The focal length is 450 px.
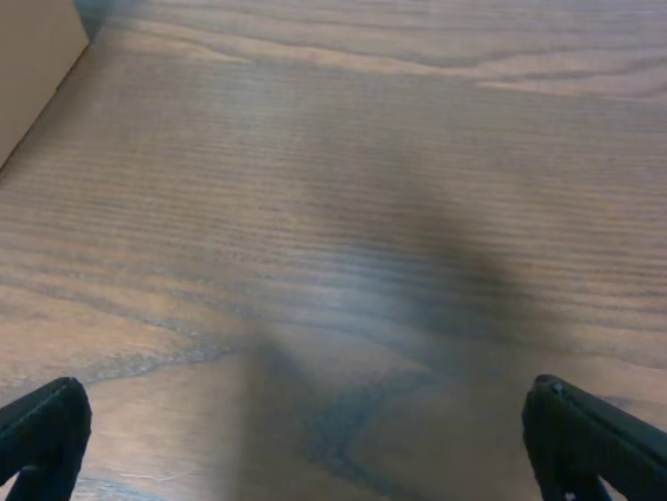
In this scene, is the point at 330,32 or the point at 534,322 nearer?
the point at 534,322

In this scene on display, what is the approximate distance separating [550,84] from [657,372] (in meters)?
0.176

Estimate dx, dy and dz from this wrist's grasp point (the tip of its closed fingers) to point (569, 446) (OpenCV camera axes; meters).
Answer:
(0.049, 0.001, -0.011)

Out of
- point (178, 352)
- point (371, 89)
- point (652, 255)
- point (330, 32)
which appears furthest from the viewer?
point (330, 32)

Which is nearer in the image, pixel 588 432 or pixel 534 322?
pixel 588 432

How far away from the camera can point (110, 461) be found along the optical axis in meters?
0.164

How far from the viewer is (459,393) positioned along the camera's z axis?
0.187 meters

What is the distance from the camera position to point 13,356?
179mm

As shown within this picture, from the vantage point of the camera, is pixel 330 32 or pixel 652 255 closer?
pixel 652 255

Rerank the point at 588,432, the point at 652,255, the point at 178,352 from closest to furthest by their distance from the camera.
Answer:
the point at 588,432, the point at 178,352, the point at 652,255

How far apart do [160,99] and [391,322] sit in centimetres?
18.3

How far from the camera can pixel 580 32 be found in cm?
31.2

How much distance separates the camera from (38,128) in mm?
240

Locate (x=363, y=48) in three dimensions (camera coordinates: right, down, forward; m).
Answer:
(0.019, -0.130, 0.291)

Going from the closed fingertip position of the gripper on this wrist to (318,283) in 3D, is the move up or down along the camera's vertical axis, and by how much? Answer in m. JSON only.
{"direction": "up", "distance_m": 0.020}

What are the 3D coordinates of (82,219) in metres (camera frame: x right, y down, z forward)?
(-0.124, -0.015, 0.214)

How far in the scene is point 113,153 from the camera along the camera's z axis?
0.235m

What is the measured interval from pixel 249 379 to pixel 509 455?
10.5cm

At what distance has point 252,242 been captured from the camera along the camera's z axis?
21.4 cm

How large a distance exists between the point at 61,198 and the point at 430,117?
0.671 ft

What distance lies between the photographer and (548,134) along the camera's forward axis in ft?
0.862

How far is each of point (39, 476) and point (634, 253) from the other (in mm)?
251

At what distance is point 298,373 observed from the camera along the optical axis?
186 mm

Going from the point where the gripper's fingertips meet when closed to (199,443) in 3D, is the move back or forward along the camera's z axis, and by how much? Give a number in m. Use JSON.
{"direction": "forward", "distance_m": 0.075}

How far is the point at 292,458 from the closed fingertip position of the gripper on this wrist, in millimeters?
88

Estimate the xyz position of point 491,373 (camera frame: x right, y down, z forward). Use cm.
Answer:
(6.5, 5.1, 19.2)

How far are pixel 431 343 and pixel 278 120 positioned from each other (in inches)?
5.79
